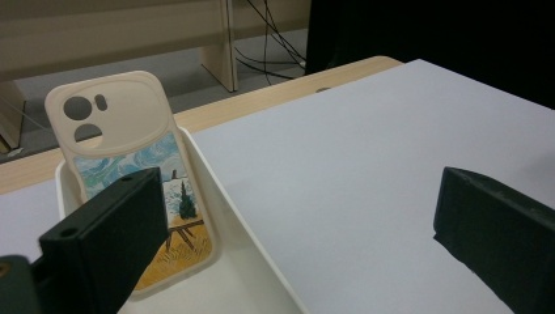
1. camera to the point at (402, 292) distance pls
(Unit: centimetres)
The point at (402, 292) sits about 23.8 cm away.
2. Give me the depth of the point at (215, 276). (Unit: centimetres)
About 24.2 cm.
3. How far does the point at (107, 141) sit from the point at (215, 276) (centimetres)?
Looks like 14.0 cm.
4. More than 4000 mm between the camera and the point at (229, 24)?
No
